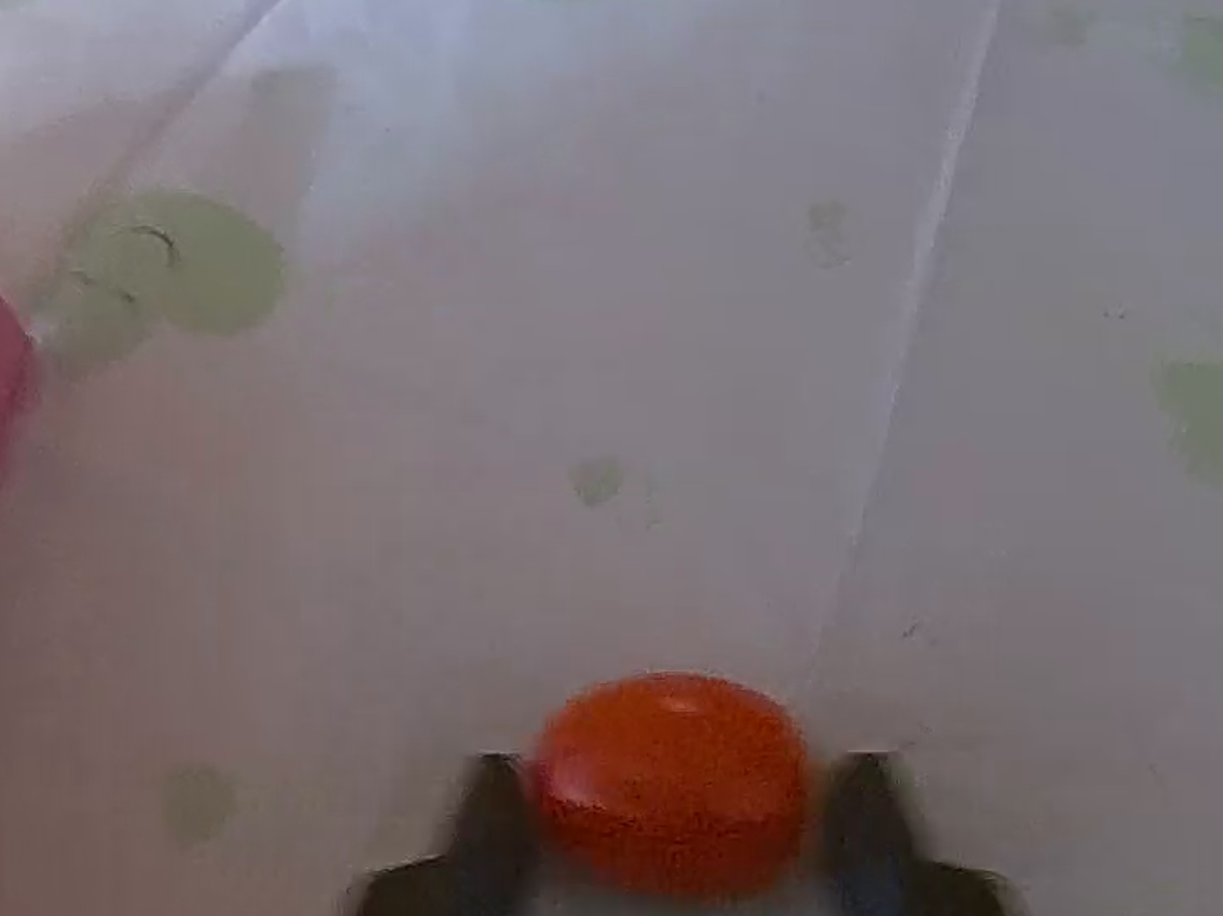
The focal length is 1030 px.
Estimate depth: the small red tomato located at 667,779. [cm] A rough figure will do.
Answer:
About 11 centimeters.
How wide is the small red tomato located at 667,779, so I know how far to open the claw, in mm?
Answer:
About 31 millimeters.
